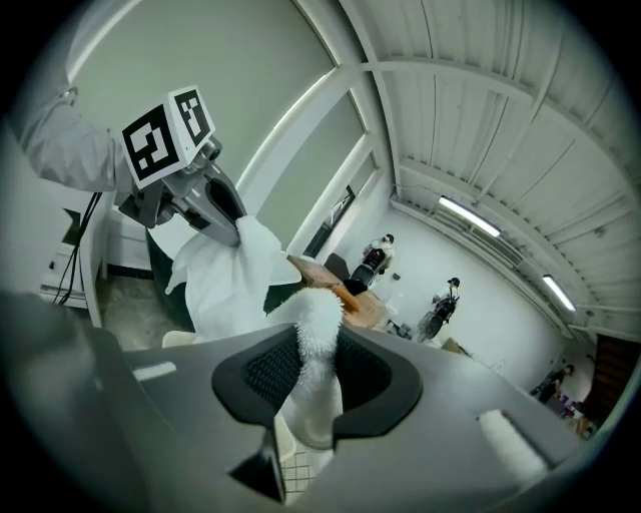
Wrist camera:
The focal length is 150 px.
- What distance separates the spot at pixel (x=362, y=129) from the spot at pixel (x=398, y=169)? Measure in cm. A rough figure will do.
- Straight line: 104 cm.
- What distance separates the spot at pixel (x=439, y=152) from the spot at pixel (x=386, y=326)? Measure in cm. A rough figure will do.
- Straight line: 334 cm.
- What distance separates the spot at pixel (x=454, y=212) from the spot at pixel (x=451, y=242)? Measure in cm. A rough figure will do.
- Straight line: 72 cm.
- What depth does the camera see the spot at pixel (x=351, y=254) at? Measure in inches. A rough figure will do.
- 136 in, roughly.
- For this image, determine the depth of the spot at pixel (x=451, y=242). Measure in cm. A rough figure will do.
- I'd estimate 282 cm.
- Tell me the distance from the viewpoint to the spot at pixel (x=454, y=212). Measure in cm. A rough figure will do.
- The camera is 249 cm from the spot at pixel (x=454, y=212).
